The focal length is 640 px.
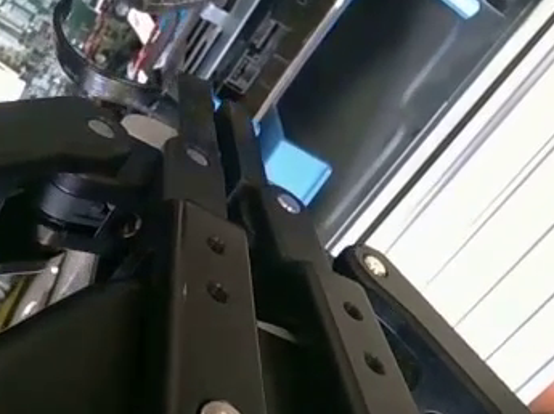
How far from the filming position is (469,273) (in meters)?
0.446

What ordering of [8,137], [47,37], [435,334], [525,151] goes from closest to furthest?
[8,137], [435,334], [47,37], [525,151]

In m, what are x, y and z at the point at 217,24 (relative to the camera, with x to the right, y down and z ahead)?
(-0.023, -0.071, 0.243)

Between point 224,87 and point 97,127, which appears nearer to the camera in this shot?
point 97,127

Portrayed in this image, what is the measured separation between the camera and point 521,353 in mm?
486

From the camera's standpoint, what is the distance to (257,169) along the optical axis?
0.446ft

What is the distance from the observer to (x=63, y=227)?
105 mm

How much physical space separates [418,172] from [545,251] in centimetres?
25.8

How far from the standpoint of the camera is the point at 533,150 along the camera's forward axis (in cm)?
40.4

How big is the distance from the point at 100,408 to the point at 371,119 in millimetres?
203

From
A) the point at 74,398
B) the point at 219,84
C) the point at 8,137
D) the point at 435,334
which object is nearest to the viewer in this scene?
the point at 74,398

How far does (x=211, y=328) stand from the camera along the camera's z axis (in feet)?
0.260

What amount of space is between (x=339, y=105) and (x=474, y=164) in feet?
0.498

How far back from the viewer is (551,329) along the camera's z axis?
0.477m

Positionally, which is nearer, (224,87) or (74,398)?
(74,398)

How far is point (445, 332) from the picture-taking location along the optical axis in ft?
0.377

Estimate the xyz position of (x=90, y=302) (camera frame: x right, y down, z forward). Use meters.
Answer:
(-0.024, 0.013, 0.083)

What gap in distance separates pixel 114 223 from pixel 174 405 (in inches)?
1.95

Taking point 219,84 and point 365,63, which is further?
point 365,63

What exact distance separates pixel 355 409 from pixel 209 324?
0.78 inches

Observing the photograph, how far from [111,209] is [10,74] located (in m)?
0.260

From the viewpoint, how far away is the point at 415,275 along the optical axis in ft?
1.456

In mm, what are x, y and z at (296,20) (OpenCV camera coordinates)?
(6, -61, 205)
